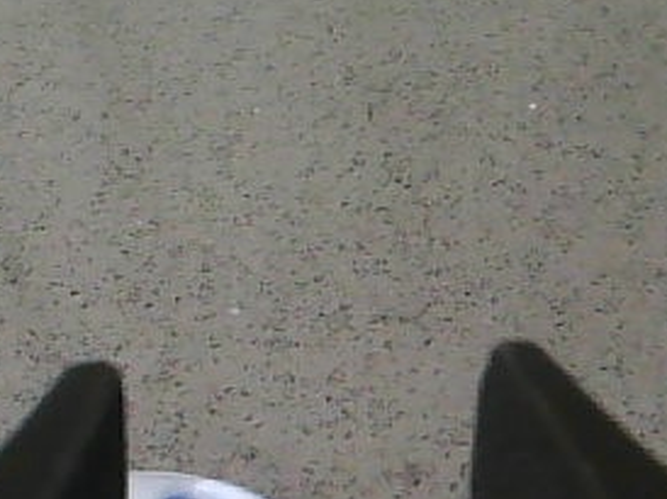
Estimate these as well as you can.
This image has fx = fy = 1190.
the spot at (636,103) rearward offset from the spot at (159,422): 7.6 cm
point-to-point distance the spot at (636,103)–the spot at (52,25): 29.4 cm
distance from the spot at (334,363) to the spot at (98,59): 23.6 cm
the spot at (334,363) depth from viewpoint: 39.3 cm
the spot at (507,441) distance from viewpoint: 10.4 cm
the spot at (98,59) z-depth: 55.8 cm
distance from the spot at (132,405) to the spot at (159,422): 1.3 cm
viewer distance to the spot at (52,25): 58.9 cm
